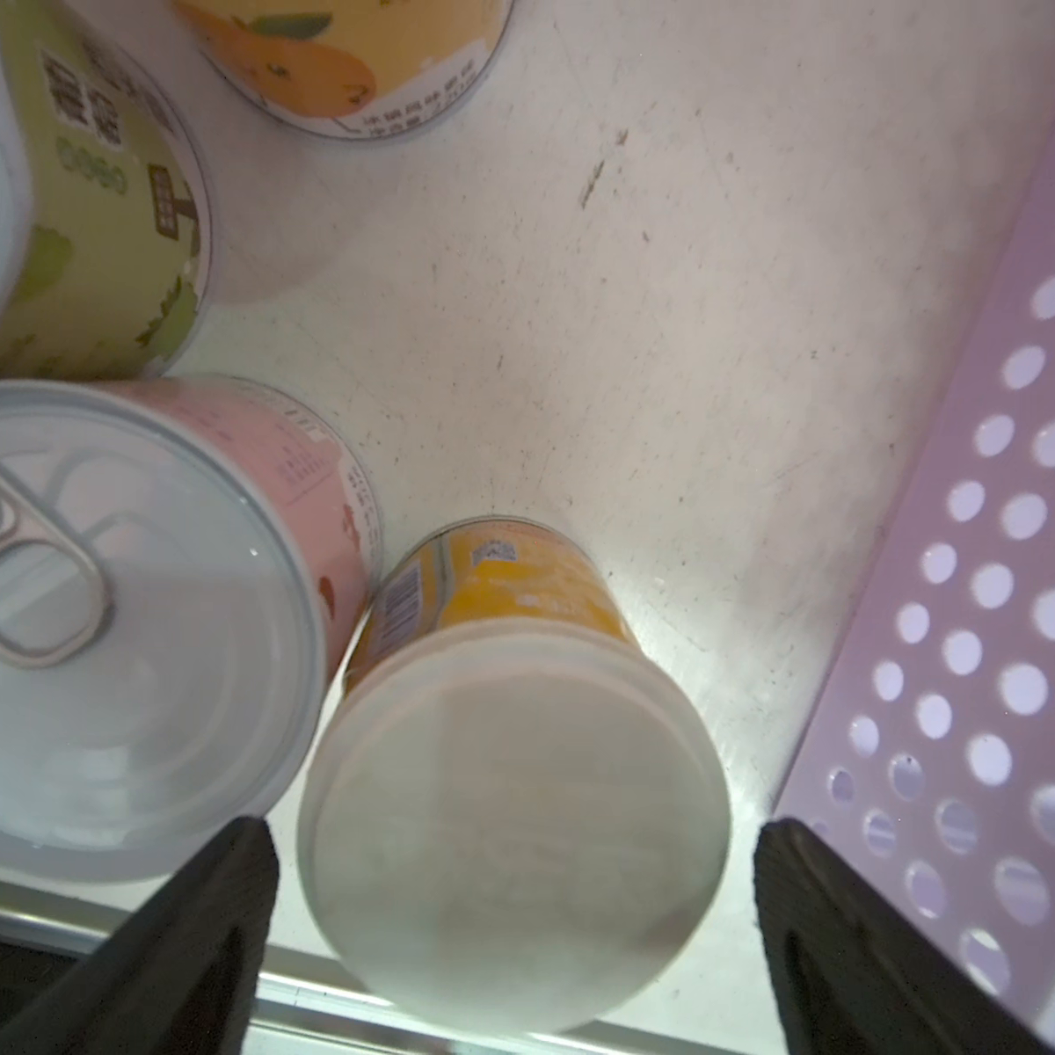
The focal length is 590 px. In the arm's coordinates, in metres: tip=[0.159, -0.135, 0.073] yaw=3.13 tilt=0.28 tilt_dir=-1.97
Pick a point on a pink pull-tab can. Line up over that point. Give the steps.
Pink pull-tab can: at (60, 621)
Spot straight below the gripper: (510, 852)
Error right in the picture ≈ -0.066 m
Error up in the picture ≈ 0.037 m
Picture right, in the arm's axes = (cos(yaw), sin(yaw)) = (cos(3.13), sin(3.13)) = (-1.000, 0.012)
Picture up, in the arm's axes = (-sin(yaw), cos(yaw)) = (-0.012, -1.000)
Move = error right * picture right + error up * picture up = -0.066 * (-1.000, 0.012) + 0.037 * (-0.012, -1.000) = (0.066, -0.038) m
Target = tip + move = (0.159, -0.135) + (0.066, -0.038) = (0.225, -0.173) m
Length of the move = sqrt(0.066^2 + (-0.038)^2) = 0.076 m
Lined up already (within 0.02 m)? 0.076 >= 0.02, so no
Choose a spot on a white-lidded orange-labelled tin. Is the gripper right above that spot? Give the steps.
White-lidded orange-labelled tin: at (511, 776)
Spot straight below the gripper: (510, 852)
Error right in the picture ≈ -0.001 m
Error up in the picture ≈ 0.017 m
Picture right, in the arm's axes = (cos(yaw), sin(yaw)) = (cos(3.13), sin(3.13)) = (-1.000, 0.012)
Picture up, in the arm's axes = (-sin(yaw), cos(yaw)) = (-0.012, -1.000)
Move = error right * picture right + error up * picture up = -0.001 * (-1.000, 0.012) + 0.017 * (-0.012, -1.000) = (0.001, -0.017) m
Target = tip + move = (0.159, -0.135) + (0.001, -0.017) = (0.160, -0.152) m
Length of the move = sqrt(0.001^2 + (-0.017)^2) = 0.017 m
Lined up (within 0.02 m)? 0.017 < 0.02, so yes
